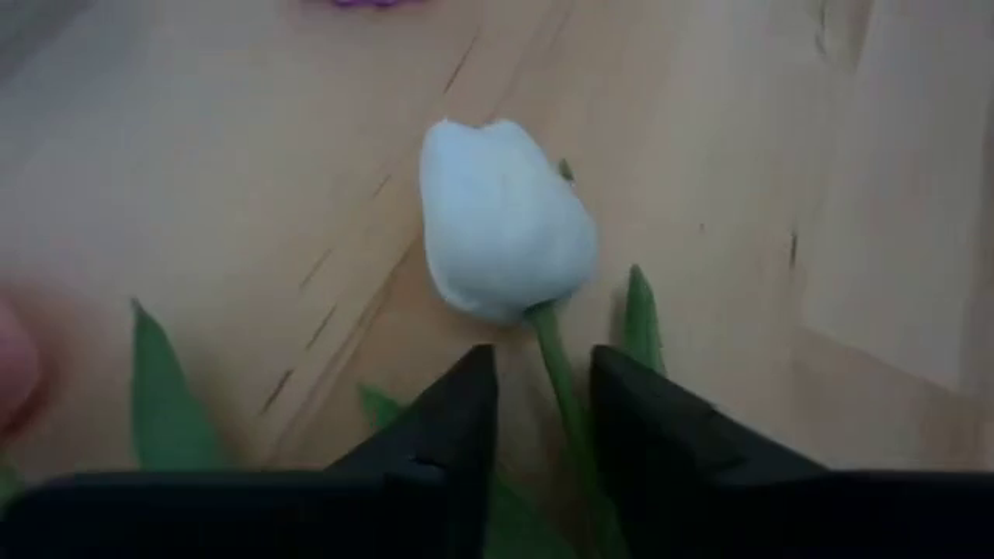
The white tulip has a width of thirty-three millimetres.
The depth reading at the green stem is one hundred three millimetres.
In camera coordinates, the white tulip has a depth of ninety-two millimetres.
